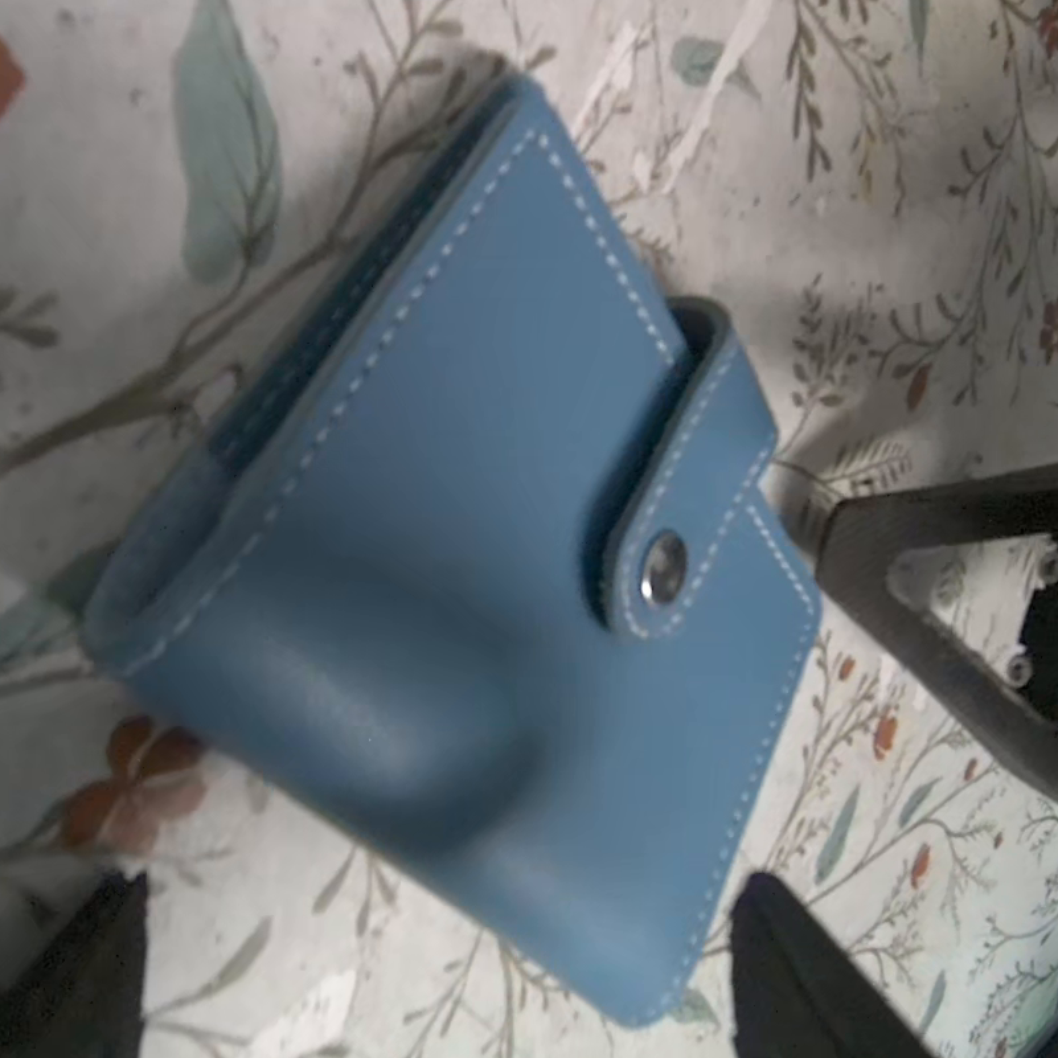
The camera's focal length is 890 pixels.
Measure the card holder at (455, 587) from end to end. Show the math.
Real span ≈ 7.9 cm
Edges: (353, 837), (708, 304)
Span in pixels = √((708 - 353)² + (837 - 304)²) = 640 px
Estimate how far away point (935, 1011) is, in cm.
27.0
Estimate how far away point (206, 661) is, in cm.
7.8
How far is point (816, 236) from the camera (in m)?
0.161
